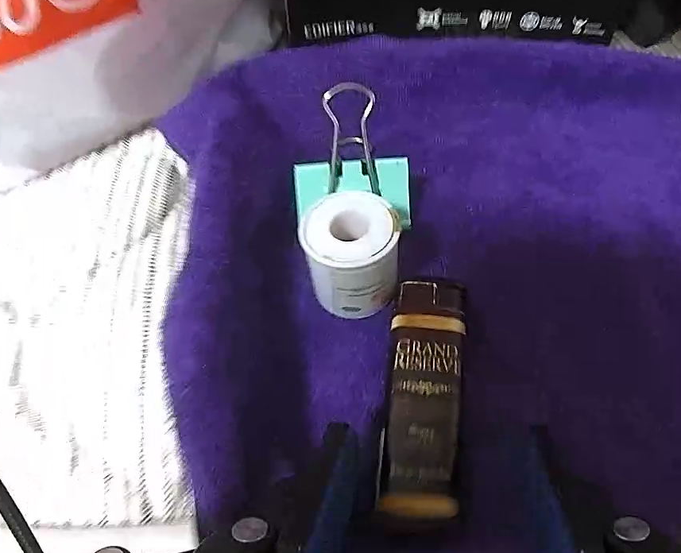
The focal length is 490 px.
1. If I'm looking through this camera, how far away is pixel (519, 324)?
A) 9.3 cm
B) 15.4 cm
C) 5.7 cm
D) 25.4 cm
B) 15.4 cm
2. From this vantage point, how far off is pixel (659, 144)?
A) 163.9 cm
B) 40.6 cm
C) 81.6 cm
D) 20.2 cm
D) 20.2 cm
3. Work out how far pixel (659, 144) is from pixel (450, 25).
A) 13.8 cm
B) 9.3 cm
A) 13.8 cm
4. quick check: pixel (605, 473) or pixel (539, 280) closer to cam?
A) pixel (605, 473)
B) pixel (539, 280)
A) pixel (605, 473)
